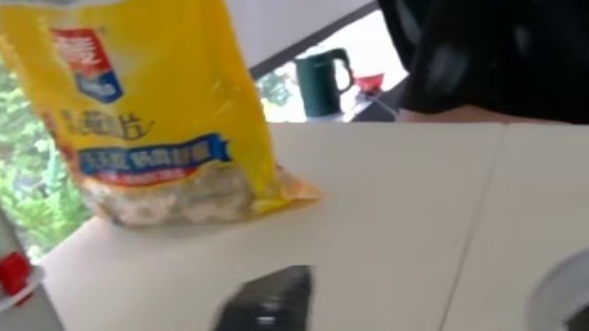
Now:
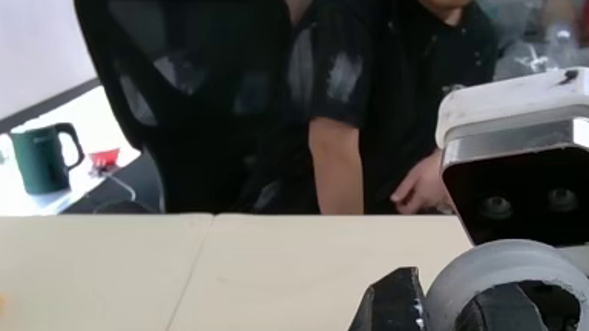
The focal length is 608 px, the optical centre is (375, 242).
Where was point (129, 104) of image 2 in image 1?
[402, 25]
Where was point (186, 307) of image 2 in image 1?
[488, 206]
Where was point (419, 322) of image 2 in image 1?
on the gripper
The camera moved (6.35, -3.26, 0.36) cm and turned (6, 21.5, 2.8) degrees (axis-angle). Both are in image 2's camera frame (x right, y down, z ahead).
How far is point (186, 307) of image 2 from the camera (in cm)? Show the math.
Same point in image 1: (488, 206)
Lens distortion: small
Without the rotation = (488, 206) rotated by (-6, -21.5, -2.8) degrees = (257, 271)
Disparity in x = 257 - 186 = 71 px
Pixels from centre = 257 - 375 = -118 px
Depth = (focal length * move right - pixels from centre * move ahead) / disparity = (608 * 6.35 - (-118) * 0.36) / 71 = (3860.8 - (-42.48)) / 71 = 3903.28 / 71 = 55.0 cm
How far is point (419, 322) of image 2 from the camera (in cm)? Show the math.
Same point in image 1: it moves with the camera, so can't triangulate
Depth ~ 7.9 cm
